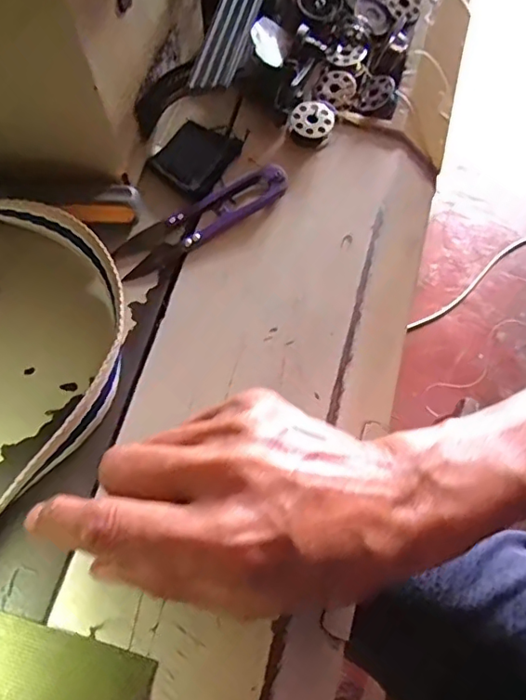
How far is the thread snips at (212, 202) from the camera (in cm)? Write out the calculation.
Edges: (115, 261), (280, 168)
Real size ≈ 10.1 cm
Size in the image = sqrt((280 - 115)^2 + (261 - 168)^2) = 189 px
Focal length ≈ 550 px
Distance from the camera = focal length * real size / size in the image = 550 * 10.1 / 189 = 29.4 cm
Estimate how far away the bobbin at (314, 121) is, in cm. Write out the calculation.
Edges: (286, 123), (335, 123)
Real size ≈ 2.8 cm
Size in the image = 335 - 286 = 49 px
Distance from the camera = focal length * real size / size in the image = 550 * 2.8 / 49 = 31.4 cm
